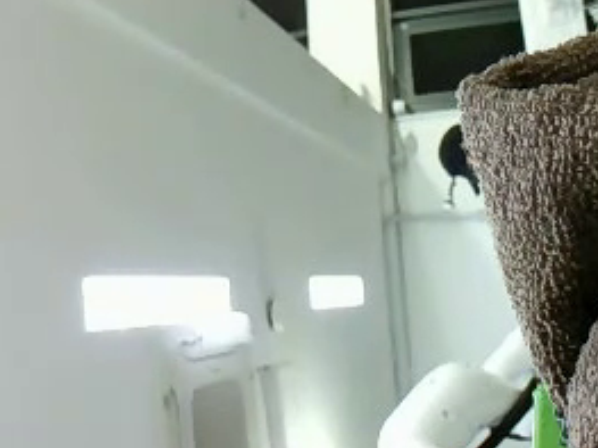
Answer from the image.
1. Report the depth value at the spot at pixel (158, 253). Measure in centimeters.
311.0 cm
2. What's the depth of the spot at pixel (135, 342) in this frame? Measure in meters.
2.860 m
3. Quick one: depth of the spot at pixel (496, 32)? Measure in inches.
256.0 in
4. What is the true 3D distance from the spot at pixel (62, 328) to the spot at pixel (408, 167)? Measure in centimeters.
431.3 cm
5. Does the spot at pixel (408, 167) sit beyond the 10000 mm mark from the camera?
no
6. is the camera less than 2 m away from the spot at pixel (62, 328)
no
